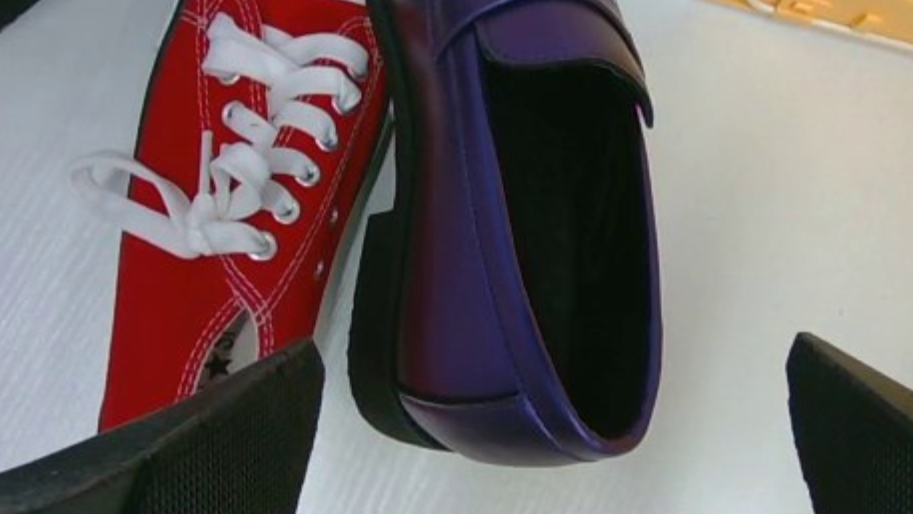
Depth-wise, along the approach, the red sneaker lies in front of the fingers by 12.8 cm.
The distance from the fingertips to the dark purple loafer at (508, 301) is 7.6 cm.
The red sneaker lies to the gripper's left.
